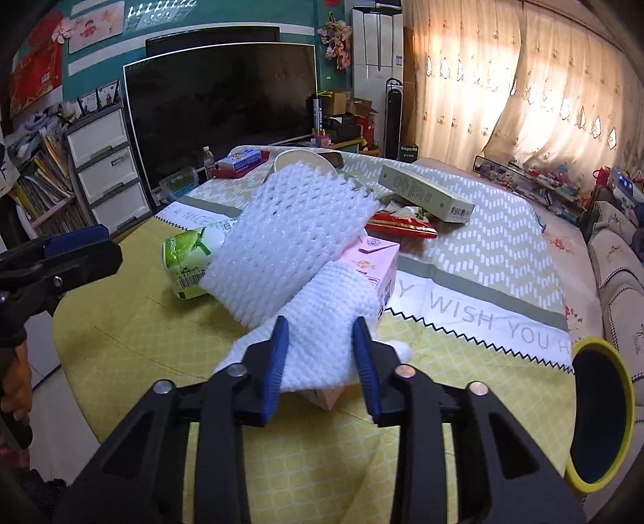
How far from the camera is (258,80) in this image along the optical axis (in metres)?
1.359

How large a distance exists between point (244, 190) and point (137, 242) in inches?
7.63

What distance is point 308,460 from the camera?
0.375 feet

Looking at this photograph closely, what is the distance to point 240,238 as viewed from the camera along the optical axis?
0.180 m

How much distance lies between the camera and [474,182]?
0.342 m

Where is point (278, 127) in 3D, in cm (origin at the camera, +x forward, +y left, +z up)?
(167.7, 31.6, 104.5)

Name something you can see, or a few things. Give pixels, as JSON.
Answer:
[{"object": "foam net sleeve", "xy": [322, 323]}]

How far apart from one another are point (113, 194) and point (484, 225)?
4.692ft

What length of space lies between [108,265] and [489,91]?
2.900 meters

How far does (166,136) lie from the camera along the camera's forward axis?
1.112 m

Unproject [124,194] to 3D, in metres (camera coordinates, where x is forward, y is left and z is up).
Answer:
(0.937, 0.999, 0.353)

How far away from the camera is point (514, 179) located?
1.697 meters

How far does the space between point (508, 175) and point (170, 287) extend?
2645 mm

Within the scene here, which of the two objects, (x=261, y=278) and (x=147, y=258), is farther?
(x=147, y=258)

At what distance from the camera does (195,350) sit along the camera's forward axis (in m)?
0.173

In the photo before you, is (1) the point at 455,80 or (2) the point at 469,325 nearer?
(2) the point at 469,325

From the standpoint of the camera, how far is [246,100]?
4.567 feet

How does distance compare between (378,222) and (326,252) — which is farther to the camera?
(378,222)
